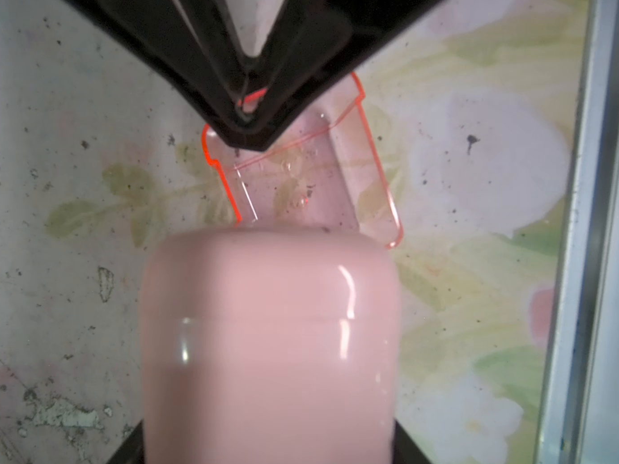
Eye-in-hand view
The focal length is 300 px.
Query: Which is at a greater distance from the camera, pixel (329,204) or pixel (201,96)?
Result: pixel (329,204)
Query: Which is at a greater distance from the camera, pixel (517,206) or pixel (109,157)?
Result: pixel (517,206)
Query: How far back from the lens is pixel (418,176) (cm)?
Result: 14.1
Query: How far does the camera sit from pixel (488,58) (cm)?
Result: 14.3
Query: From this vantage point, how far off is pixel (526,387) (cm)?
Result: 15.4
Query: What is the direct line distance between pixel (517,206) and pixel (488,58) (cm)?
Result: 6.2
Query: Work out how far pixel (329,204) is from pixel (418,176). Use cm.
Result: 4.1
